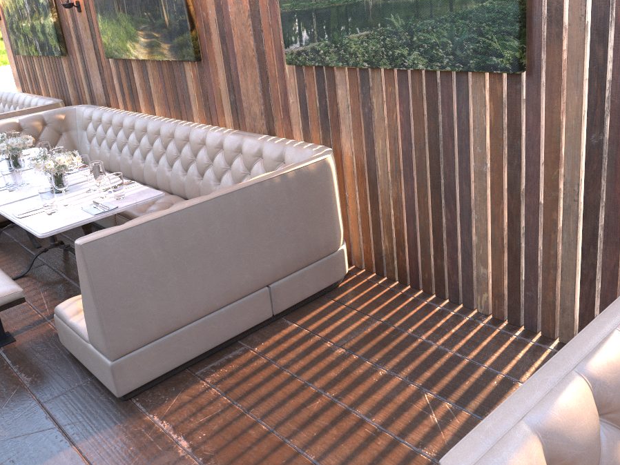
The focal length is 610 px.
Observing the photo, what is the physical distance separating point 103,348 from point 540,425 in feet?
7.05

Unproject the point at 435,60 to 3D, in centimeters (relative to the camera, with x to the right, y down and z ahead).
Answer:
(62, -85, 298)

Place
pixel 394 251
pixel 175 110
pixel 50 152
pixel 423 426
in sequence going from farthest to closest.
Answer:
pixel 175 110 > pixel 50 152 > pixel 394 251 > pixel 423 426

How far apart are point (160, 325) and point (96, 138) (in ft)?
11.9

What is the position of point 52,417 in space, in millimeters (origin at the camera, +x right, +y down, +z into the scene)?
(-1233, 883, 3008)

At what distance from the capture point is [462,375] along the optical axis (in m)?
2.93

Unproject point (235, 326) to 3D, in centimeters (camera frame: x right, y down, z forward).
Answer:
(-40, 51, 337)

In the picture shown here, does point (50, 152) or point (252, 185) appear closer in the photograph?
point (252, 185)

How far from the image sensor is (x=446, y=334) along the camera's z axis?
10.7 feet

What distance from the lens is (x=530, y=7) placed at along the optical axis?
8.50 ft

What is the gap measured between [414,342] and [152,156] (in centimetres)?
306

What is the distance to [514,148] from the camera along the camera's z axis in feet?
9.50

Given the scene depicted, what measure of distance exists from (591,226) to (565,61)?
0.75 metres

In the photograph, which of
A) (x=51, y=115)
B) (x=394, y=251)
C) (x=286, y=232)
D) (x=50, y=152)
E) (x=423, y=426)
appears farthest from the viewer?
(x=51, y=115)

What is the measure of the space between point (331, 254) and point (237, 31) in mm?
1738

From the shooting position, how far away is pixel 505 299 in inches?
129

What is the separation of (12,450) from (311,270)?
175 centimetres

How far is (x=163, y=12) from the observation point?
4.74 meters

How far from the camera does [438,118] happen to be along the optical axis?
318 cm

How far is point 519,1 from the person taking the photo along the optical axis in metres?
2.56

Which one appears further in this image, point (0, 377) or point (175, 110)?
point (175, 110)

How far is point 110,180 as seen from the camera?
3.79 meters

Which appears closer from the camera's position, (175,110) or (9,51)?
(175,110)
